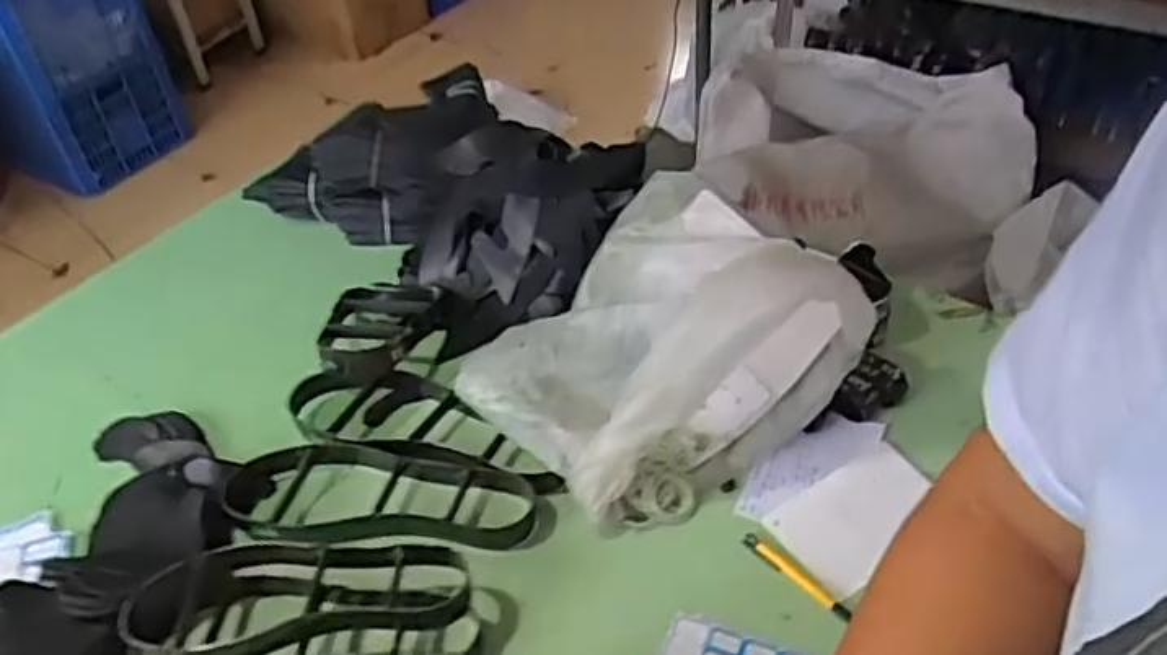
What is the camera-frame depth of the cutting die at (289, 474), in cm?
90.2
